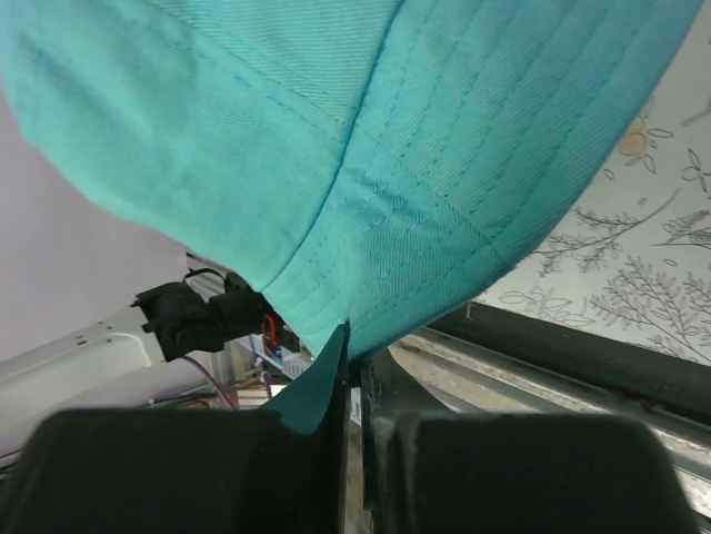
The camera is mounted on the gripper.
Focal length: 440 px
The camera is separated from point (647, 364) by 0.240 metres.
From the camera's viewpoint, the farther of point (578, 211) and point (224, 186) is point (578, 211).
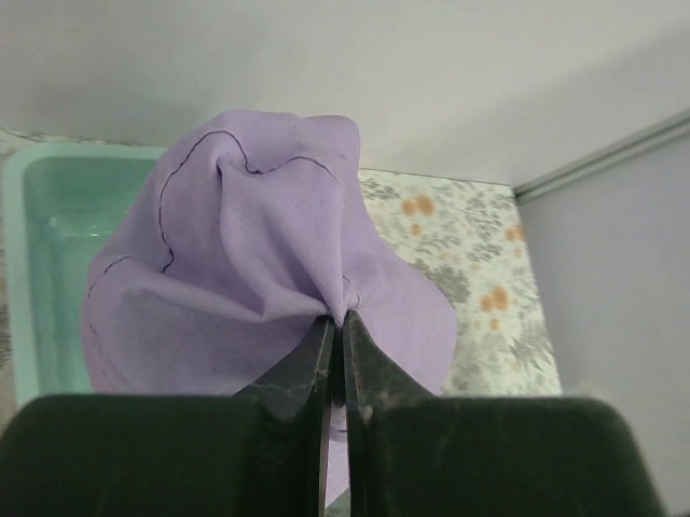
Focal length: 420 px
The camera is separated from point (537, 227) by 0.874 metres.
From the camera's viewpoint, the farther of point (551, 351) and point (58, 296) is point (551, 351).
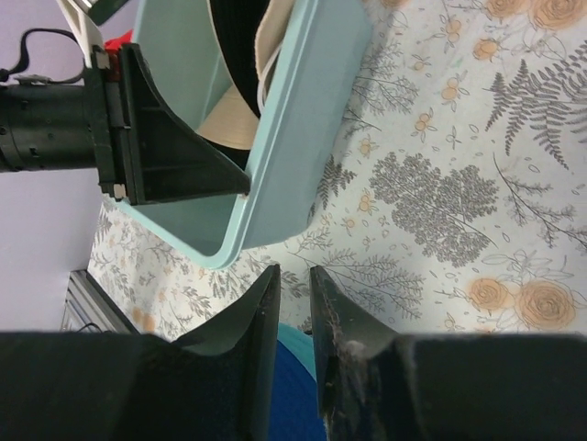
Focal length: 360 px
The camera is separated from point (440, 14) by 0.334 metres.
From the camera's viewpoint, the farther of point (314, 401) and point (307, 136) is point (307, 136).
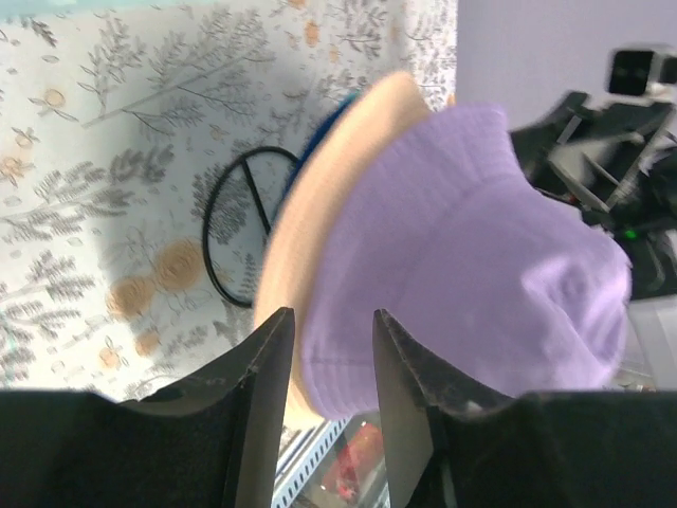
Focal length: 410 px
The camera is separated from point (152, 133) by 0.263 metres.
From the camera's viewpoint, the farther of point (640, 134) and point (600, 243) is point (640, 134).
